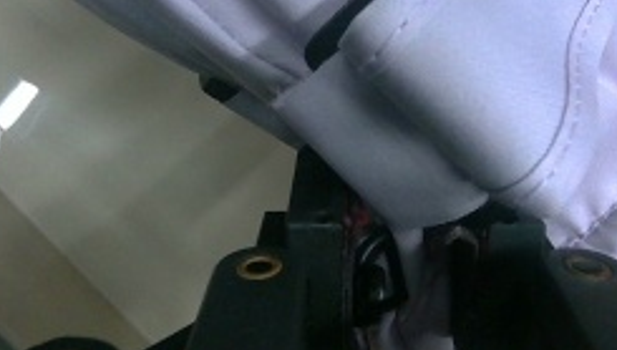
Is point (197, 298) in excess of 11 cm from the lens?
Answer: yep
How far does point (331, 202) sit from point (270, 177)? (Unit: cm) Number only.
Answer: 12.6
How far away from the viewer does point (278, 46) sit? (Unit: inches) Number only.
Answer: 3.1
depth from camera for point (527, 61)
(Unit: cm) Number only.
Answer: 6.9
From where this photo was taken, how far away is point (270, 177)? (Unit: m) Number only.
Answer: 0.208
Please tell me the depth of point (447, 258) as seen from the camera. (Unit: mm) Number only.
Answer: 85
